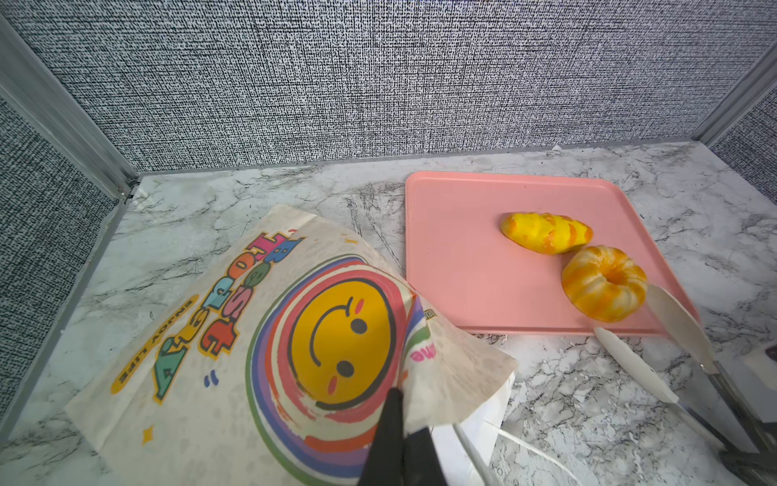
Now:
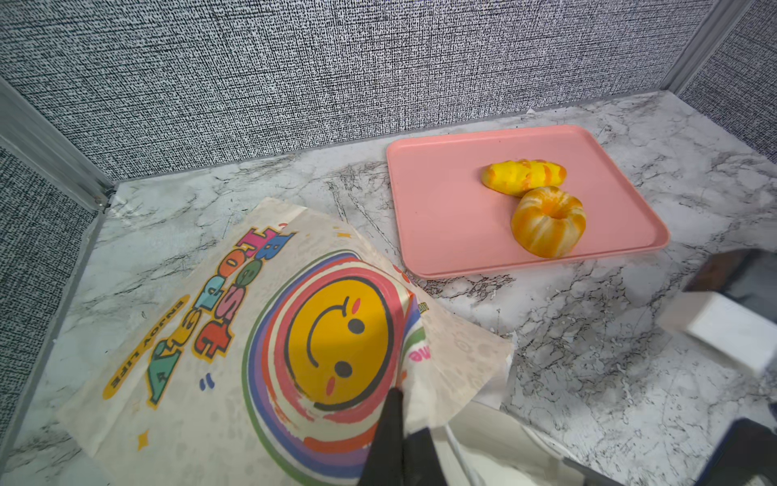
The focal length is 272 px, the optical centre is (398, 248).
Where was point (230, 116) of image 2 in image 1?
[258, 122]
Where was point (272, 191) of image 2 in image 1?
[290, 201]
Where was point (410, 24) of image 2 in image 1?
[445, 52]
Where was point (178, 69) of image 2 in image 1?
[214, 73]
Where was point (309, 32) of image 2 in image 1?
[345, 51]
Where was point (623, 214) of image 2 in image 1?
[645, 268]
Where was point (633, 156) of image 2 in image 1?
[659, 207]
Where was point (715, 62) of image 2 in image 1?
[752, 119]
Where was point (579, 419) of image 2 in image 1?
out of view
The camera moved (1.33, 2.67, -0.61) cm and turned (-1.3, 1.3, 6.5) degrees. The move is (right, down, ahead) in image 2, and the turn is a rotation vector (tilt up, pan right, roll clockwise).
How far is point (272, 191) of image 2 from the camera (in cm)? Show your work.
Same point in image 1: (290, 201)
Lens distortion: small
Without the rotation = (290, 201) rotated by (1.3, -1.3, -6.5) degrees = (277, 207)
Disparity in y = 207 − 191 = 16 px
Pixels from centre = 207 − 248 = -41 px
Depth = (focal length × move down − pixels from centre × move ahead) / disparity = (272 × 2.67 − (-41) × (-0.61)) / 16 = (726.24 − 25.01) / 16 = 701.23 / 16 = 43.8 cm
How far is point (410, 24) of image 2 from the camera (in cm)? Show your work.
Same point in image 1: (445, 52)
Lens distortion: small, but non-square pixels can throw off triangulation
Depth ≈ 42.6 cm
